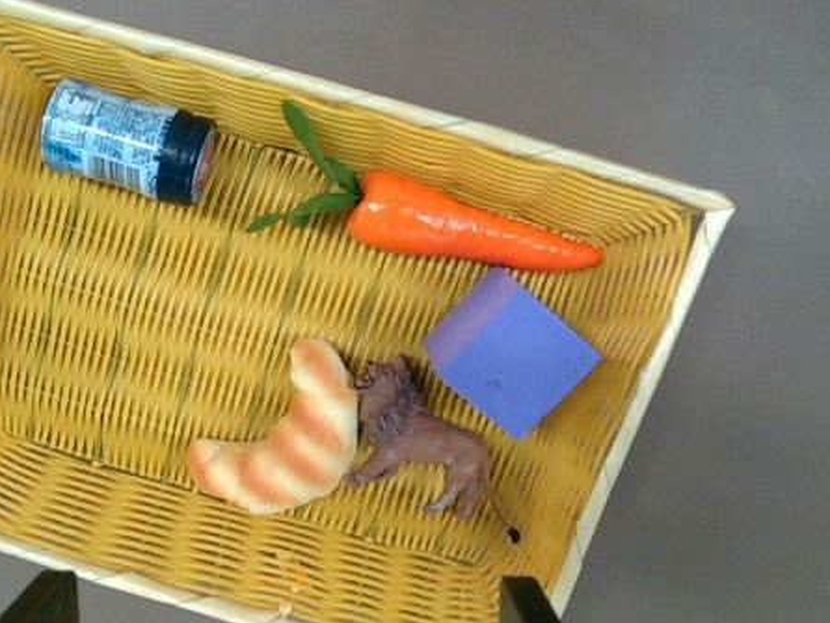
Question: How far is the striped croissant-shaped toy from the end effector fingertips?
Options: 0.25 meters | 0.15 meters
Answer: 0.25 meters

